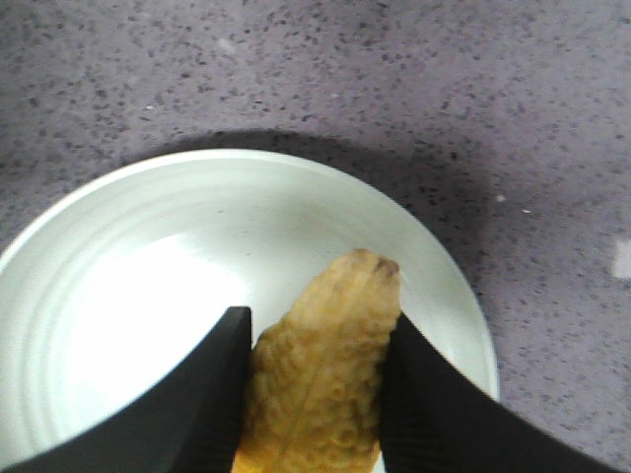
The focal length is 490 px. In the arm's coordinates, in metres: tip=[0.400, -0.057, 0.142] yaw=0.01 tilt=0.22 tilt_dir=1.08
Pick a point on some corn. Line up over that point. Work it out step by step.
Corn: at (312, 406)
Where the gripper would land: (311, 348)
Offset right in the image ≈ -0.004 m
Offset up in the image ≈ 0.003 m
Image right, in the arm's axes = (cos(yaw), sin(yaw)) = (cos(0.01), sin(0.01)) = (1.000, 0.010)
Image up, in the arm's axes = (-sin(yaw), cos(yaw)) = (-0.010, 1.000)
Move = offset right * image right + offset up * image up = -0.004 * (1.000, 0.010) + 0.003 * (-0.010, 1.000) = (-0.004, 0.003) m
New position = tip + move = (0.400, -0.057) + (-0.004, 0.003) = (0.396, -0.054) m
Length of the move = sqrt((-0.004)^2 + 0.003^2) = 0.005 m
Lined up already (within 0.02 m)? 0.005 < 0.02, so yes
